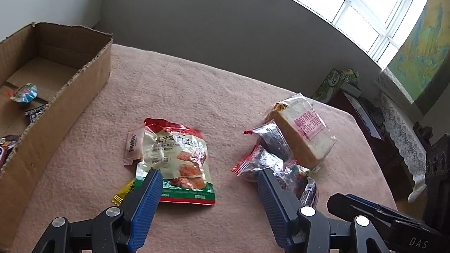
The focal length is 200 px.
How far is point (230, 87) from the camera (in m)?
0.337
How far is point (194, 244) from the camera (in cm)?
14.7
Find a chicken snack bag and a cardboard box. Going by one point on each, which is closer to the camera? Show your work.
Chicken snack bag: at (174, 149), depth: about 19.2 cm
Cardboard box: at (66, 61), depth: about 22.8 cm
Comparison: 19.2 < 22.8
Closer to the camera: chicken snack bag
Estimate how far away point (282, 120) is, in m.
0.275
